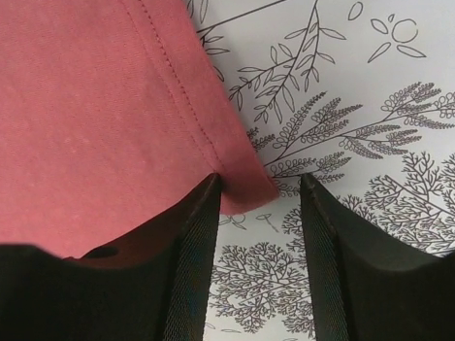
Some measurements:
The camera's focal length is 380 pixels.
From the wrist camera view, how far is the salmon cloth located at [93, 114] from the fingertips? 6.7 centimetres
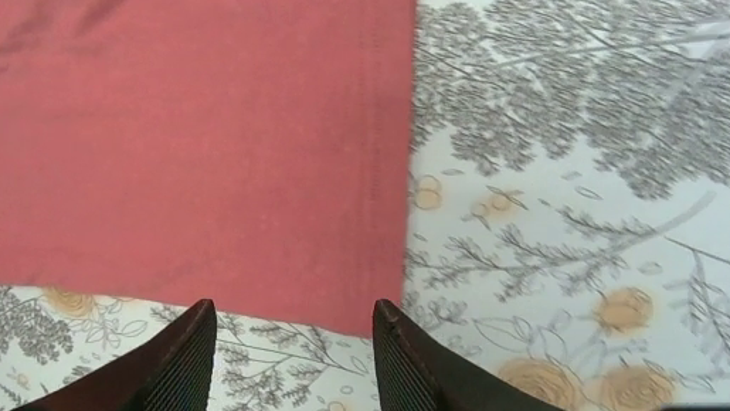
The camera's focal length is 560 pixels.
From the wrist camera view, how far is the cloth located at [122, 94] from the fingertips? 17.6 centimetres
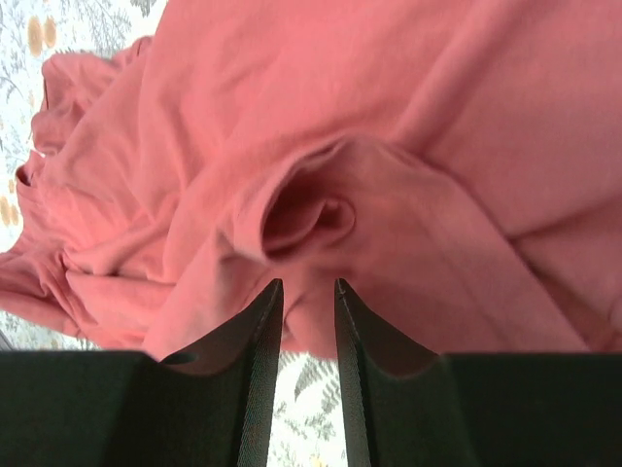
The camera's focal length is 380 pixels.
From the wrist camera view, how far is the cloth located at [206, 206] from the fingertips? 9.2 centimetres
